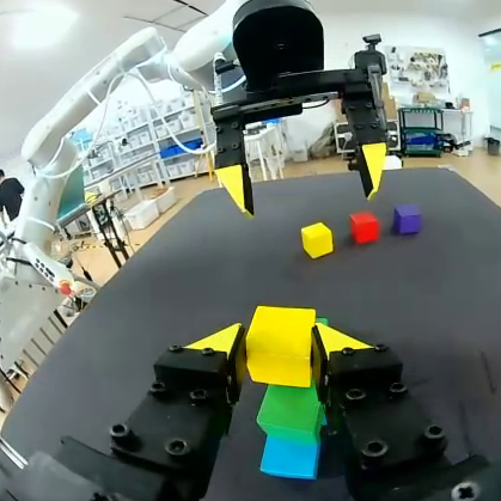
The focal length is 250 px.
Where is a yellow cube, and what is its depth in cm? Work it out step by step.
Pixel: (316, 237)
Opposite edges: (313, 225), (322, 255)
Apparent size = √((322 − 313)² + (255 − 225)²) = 31 px
Actual size ≈ 4.0 cm
Distance = focal length × actual size / apparent size = 250 × 4.0 / 31 = 32.3 cm
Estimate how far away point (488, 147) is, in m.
3.168
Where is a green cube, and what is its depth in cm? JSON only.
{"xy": [292, 414], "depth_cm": 10.2}
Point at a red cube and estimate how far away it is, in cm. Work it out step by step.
Pixel: (366, 228)
Opposite edges: (363, 212), (368, 241)
Apparent size = √((368 − 363)² + (241 − 212)²) = 29 px
Actual size ≈ 4.0 cm
Distance = focal length × actual size / apparent size = 250 × 4.0 / 29 = 34.5 cm
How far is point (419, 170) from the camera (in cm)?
54.5
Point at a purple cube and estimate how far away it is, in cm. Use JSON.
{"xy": [408, 213], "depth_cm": 32.2}
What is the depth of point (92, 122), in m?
3.502
